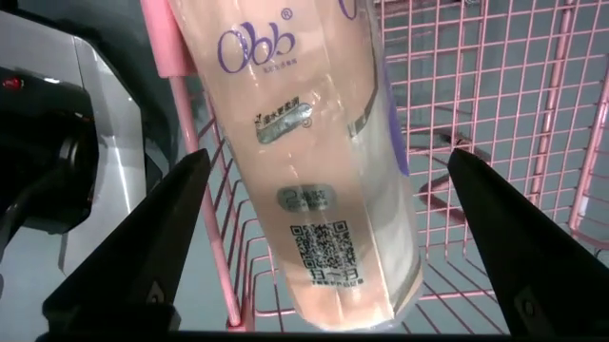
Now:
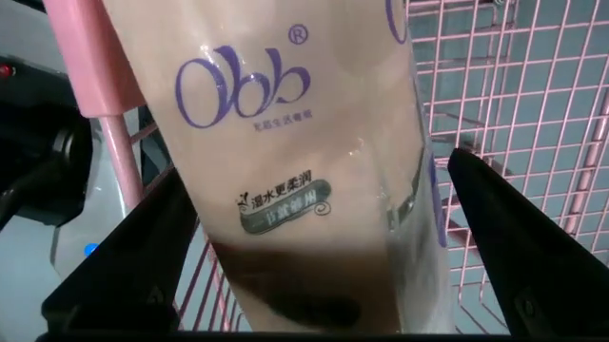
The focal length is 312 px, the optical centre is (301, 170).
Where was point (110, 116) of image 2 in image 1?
[178, 77]
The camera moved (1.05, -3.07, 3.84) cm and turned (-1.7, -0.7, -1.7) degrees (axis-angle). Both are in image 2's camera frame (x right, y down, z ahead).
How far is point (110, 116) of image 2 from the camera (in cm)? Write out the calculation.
In image 1: (178, 77)
Lens distortion: small
Without the rotation = (178, 77) rotated by (1.7, 0.7, 1.7) degrees = (184, 64)
Parallax in x = 184 - 110 = 74 px
Pixels from centre = 184 - 301 = -117 px
Depth = (focal length * move right - pixels from centre * move ahead) / parallax = (312 * 1.05 - (-117) * 3.84) / 74 = (327.6 - (-449.28)) / 74 = 776.88 / 74 = 10.5 cm
